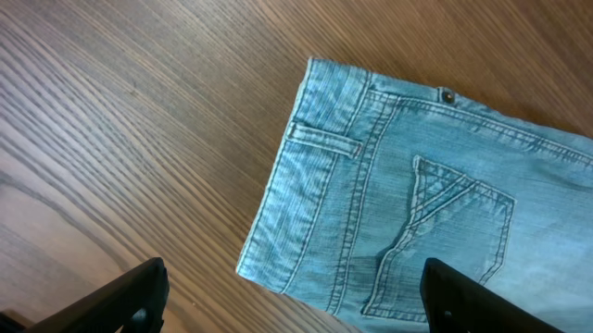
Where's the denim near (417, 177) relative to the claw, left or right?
right
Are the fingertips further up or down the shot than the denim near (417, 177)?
down
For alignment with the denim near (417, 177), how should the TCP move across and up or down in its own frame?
3.8 in to the right, 1.6 in down
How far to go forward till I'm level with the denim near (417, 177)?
approx. 5.5 in
